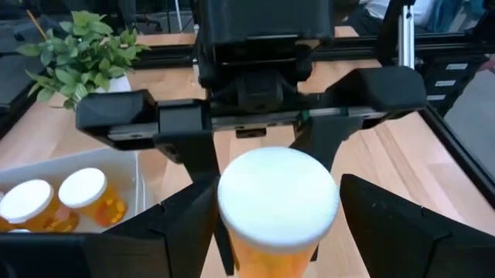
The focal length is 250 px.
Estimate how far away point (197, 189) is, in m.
0.086
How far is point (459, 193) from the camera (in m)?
0.324
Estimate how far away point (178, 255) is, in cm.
6.5
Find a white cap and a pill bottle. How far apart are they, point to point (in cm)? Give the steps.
White cap: pixel (279, 189), depth ≈ 9.6 cm
Pill bottle: pixel (88, 194), depth ≈ 25.5 cm
Gap across the image ≈ 18.1 cm
Depth gap = 25.5 - 9.6 = 15.9 cm
Total distance = sqrt(gap across the image^2 + depth gap^2) = sqrt(18.1^2 + 15.9^2) = 24.1 cm
